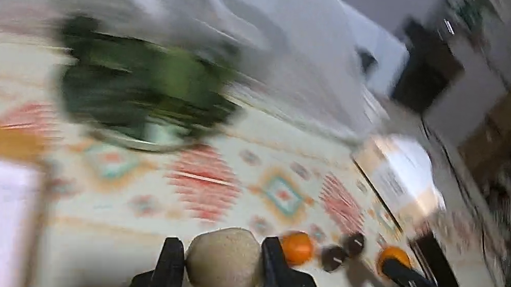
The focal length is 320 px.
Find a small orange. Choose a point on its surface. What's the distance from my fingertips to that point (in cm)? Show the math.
Where the fingertips would meet: pixel (222, 247), depth: about 13.1 cm
Small orange: pixel (298, 248), depth: about 27.0 cm
Forward = object depth - fingertip depth = 27.0 - 13.1 = 13.9 cm
Right of the fingertips: about 6.8 cm
Down from the fingertips: about 4.0 cm
Straight-line distance = sqrt(forward^2 + right^2 + down^2) = sqrt(13.9^2 + 6.8^2 + 4.0^2) = 16.0 cm
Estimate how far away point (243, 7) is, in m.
0.445
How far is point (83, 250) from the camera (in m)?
0.214
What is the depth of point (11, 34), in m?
0.320
